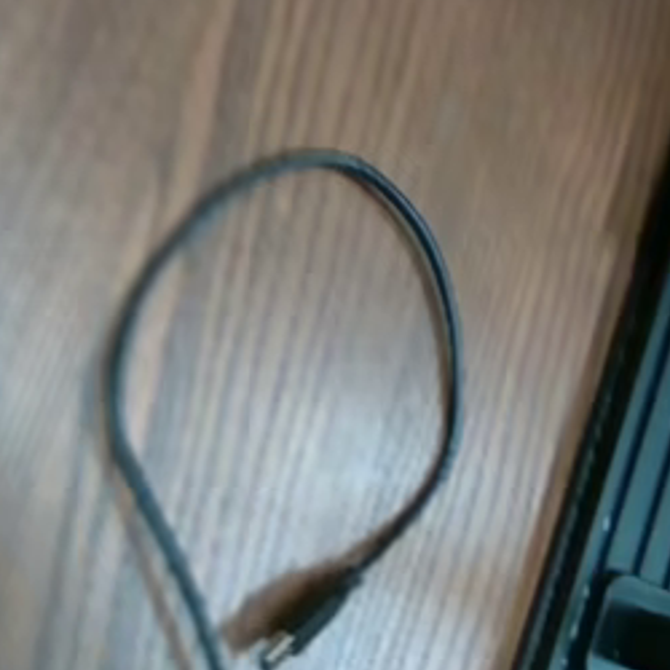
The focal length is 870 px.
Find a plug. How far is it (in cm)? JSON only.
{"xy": [312, 607], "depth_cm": 29.9}
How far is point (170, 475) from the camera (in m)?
0.28
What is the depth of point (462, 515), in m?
0.33
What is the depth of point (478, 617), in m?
0.34
